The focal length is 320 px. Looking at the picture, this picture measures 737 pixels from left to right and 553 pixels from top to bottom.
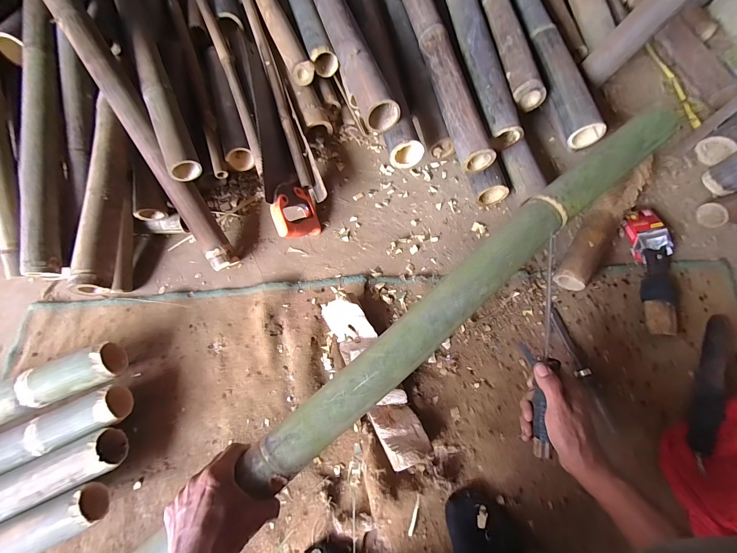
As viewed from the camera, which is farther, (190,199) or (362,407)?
(190,199)

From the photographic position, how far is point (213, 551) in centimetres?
33.4

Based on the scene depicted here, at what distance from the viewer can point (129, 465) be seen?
555 mm

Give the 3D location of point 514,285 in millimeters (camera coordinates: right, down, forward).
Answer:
(293, 18, 642)

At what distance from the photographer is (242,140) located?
67.8 cm

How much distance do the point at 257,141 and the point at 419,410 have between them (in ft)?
2.03

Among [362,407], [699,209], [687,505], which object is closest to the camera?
[362,407]

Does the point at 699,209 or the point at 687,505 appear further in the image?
the point at 699,209

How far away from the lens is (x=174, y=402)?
23.19 inches

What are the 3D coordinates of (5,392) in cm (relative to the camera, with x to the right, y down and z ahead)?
(-58.2, 18.6, 51.3)

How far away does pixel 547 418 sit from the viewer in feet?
1.37

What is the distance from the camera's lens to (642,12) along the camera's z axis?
638mm

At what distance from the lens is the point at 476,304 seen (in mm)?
462

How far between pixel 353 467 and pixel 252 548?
0.630 feet

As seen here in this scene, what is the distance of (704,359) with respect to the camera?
0.57 meters

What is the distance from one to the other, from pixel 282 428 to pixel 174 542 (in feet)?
0.49

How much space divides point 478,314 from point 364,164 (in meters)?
0.44

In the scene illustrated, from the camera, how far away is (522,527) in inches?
19.55

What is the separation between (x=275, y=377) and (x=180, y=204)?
386 millimetres

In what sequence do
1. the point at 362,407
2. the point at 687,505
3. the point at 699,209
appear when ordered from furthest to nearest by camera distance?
1. the point at 699,209
2. the point at 687,505
3. the point at 362,407

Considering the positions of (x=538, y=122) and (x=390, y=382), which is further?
(x=538, y=122)

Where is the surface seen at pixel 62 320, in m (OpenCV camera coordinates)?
(-0.620, 0.089, 0.648)

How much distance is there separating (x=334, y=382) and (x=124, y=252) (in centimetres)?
51.9
